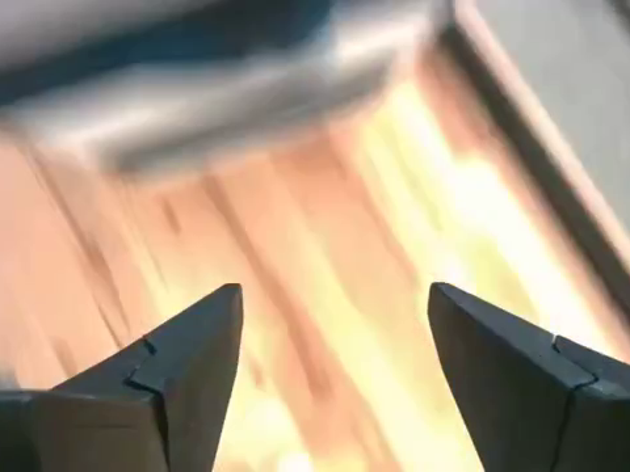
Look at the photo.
closer one? point (568, 67) / point (555, 164) Answer: point (555, 164)
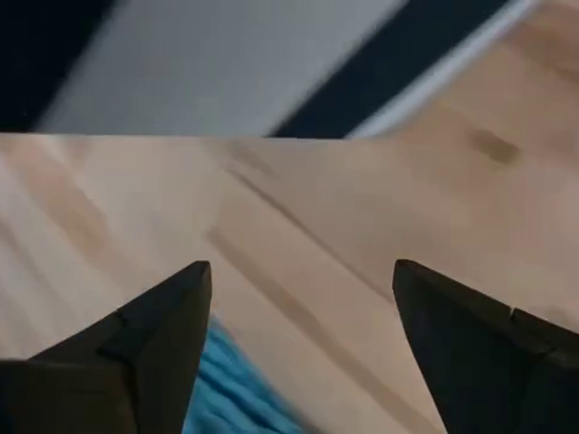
closer one? point (192, 351) / point (366, 318) Answer: point (192, 351)
